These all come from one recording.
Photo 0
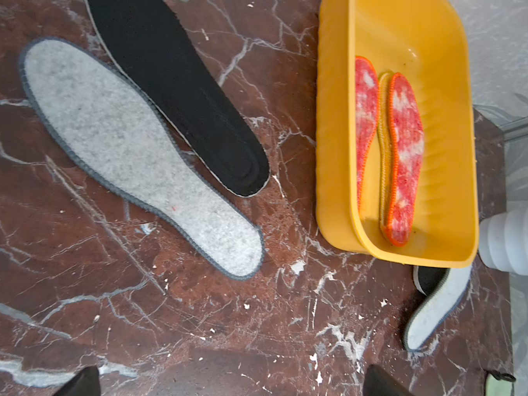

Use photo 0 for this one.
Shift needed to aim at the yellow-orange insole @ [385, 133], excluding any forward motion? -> Right: 21.6 centimeters, up: 3.7 centimeters
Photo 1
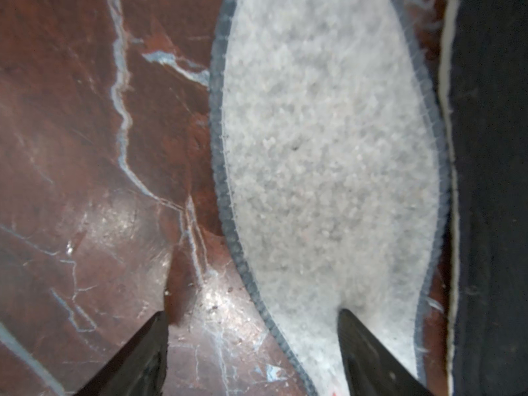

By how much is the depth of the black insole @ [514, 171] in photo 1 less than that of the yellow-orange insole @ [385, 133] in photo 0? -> 29.4 centimeters
